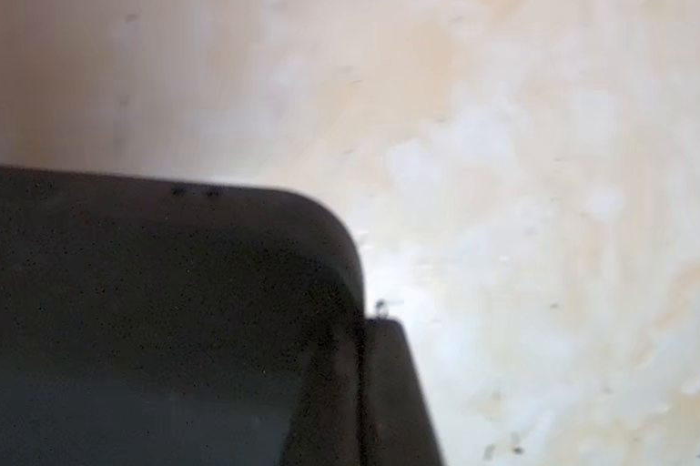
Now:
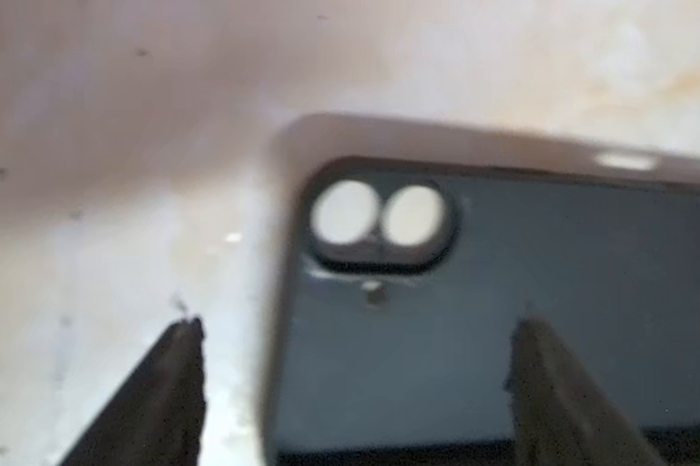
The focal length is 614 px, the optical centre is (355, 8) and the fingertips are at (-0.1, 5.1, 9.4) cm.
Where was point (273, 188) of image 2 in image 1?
[286, 11]
